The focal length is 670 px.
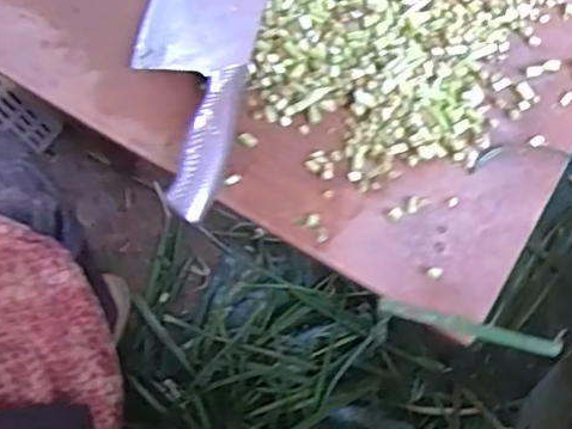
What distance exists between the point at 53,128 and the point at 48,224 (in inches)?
16.95

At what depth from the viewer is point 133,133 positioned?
1.585 ft

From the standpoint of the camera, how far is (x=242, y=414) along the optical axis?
749 millimetres

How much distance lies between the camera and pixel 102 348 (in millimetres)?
579

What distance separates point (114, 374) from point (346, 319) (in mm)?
279

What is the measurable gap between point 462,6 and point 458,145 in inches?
4.47

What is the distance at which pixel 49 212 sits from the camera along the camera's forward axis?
20.69 inches

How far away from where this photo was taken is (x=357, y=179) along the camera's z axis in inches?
17.43

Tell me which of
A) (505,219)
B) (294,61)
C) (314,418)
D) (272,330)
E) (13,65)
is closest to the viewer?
(505,219)

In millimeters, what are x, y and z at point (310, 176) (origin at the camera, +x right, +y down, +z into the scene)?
(17, -26, 450)

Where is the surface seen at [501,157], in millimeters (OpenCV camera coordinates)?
(145, -38, 431)

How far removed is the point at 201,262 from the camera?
858 mm

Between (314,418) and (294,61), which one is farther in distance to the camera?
(314,418)

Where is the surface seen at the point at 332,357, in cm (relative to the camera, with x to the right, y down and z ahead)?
(5.3, 15.6, 74.9)

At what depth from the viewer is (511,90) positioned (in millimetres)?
444

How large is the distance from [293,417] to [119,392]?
0.678ft

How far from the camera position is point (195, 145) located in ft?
1.458

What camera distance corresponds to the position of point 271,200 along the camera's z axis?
0.449 m

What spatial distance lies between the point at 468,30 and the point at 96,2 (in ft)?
0.925

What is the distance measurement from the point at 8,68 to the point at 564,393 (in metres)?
0.550

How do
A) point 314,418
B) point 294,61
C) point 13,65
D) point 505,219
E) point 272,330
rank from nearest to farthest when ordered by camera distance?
point 505,219
point 294,61
point 13,65
point 314,418
point 272,330

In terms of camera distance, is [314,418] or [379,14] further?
[314,418]
